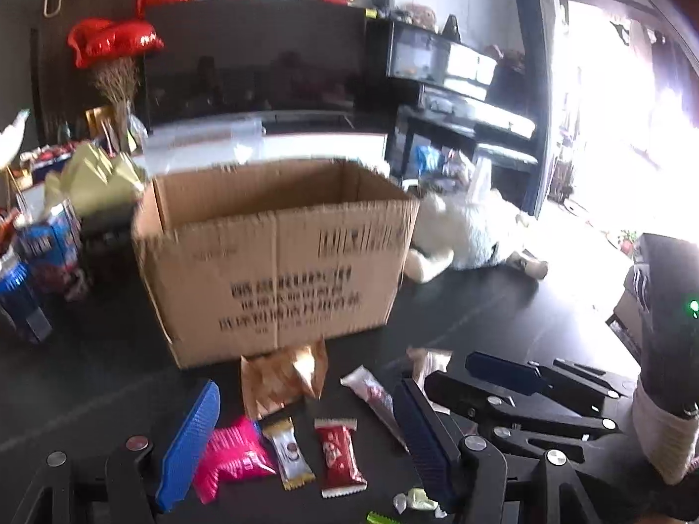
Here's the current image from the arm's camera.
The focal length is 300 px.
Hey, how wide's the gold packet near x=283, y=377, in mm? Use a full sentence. To grasp the gold packet near x=283, y=377, the gripper must open about 47 mm.
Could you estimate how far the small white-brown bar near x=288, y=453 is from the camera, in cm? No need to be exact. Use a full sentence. From where the picture was taken, the small white-brown bar near x=288, y=453 is about 22 cm away.
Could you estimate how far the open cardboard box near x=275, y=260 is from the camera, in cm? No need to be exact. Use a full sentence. From the lens, the open cardboard box near x=275, y=260 is about 22 cm away.
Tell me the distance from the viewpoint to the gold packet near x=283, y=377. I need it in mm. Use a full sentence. From where the picture was taken, the gold packet near x=283, y=377 is about 246 mm away.
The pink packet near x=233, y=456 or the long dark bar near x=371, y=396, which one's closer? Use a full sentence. In the depth comparison of the long dark bar near x=371, y=396 and the pink packet near x=233, y=456, the closer one is the pink packet.
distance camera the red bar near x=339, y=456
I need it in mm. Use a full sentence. The estimated depth of the red bar near x=339, y=456 from the camera is 213 mm.
